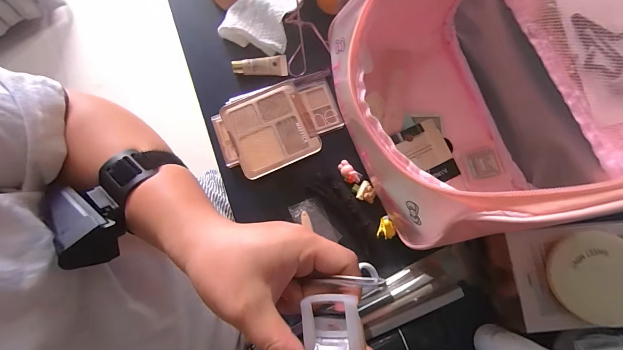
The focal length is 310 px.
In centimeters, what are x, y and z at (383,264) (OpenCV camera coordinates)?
(6.8, 8.5, 28.8)

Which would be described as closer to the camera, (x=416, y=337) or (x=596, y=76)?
(x=596, y=76)

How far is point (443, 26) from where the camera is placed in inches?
13.10

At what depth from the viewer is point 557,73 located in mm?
227

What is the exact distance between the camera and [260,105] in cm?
30.7

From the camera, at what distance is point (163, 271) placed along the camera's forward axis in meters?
0.316

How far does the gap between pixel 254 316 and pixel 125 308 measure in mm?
157

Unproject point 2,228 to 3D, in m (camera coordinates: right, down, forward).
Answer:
(-0.203, 0.035, 0.201)

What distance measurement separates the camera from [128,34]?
4.997ft

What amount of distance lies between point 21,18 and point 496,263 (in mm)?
1589

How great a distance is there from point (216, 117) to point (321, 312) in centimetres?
21.6

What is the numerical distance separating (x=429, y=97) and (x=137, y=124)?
295 millimetres

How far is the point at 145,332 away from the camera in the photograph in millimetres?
275

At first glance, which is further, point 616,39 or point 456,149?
point 456,149

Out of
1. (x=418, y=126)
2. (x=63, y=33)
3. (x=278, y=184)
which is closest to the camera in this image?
(x=418, y=126)

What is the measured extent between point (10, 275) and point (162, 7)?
1.629 m

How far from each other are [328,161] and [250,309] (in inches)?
7.59

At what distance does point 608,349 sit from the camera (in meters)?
0.246

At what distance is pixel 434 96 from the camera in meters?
0.327

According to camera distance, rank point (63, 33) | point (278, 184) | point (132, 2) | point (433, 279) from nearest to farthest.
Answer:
point (433, 279) → point (278, 184) → point (63, 33) → point (132, 2)

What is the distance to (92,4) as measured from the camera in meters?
1.370

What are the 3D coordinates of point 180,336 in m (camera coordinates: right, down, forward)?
(-0.128, 0.158, 0.298)

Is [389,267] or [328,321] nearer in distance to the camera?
[328,321]
